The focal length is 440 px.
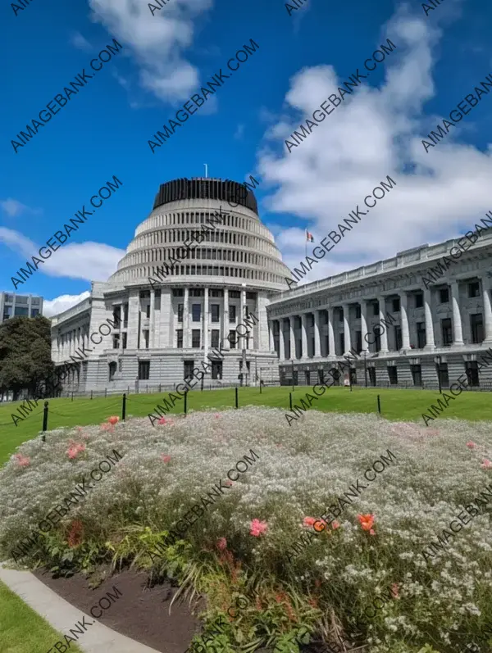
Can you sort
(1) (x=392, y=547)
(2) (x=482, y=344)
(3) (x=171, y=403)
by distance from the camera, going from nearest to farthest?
(1) (x=392, y=547)
(3) (x=171, y=403)
(2) (x=482, y=344)

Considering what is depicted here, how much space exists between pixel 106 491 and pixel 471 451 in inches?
364

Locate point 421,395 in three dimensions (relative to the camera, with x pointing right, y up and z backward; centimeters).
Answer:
(1369, -536, -3456)

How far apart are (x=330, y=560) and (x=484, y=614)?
2.00 metres

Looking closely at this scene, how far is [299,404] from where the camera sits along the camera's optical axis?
32375 millimetres

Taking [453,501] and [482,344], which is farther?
[482,344]

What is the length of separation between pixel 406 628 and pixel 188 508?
15.2 ft

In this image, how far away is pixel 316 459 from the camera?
1125 cm

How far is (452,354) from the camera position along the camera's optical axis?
51.1 m

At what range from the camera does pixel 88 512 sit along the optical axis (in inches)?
373

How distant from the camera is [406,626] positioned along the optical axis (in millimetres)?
5648

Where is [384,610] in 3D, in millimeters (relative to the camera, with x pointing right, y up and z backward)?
(1860, -3808, -5941)

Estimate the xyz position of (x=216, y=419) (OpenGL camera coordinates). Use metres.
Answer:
(-1.09, -3.42, -16.23)

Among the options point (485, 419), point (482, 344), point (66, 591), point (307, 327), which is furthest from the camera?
point (307, 327)

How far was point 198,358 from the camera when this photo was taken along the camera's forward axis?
262ft

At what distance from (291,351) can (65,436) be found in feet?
222

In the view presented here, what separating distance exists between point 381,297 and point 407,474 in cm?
5506

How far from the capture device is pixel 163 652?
20.3 ft

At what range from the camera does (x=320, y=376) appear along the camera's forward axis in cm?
7112

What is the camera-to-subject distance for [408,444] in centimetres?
1235

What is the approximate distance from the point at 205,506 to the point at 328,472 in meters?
2.61

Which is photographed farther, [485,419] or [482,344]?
[482,344]
